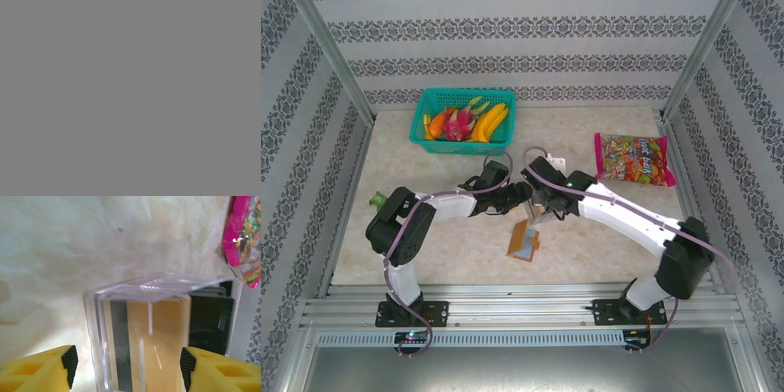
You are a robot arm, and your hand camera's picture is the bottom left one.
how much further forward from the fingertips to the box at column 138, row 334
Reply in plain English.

In the pointing direction, the distance still to close between the jaws and the box at column 138, row 334 is 2.2 cm.

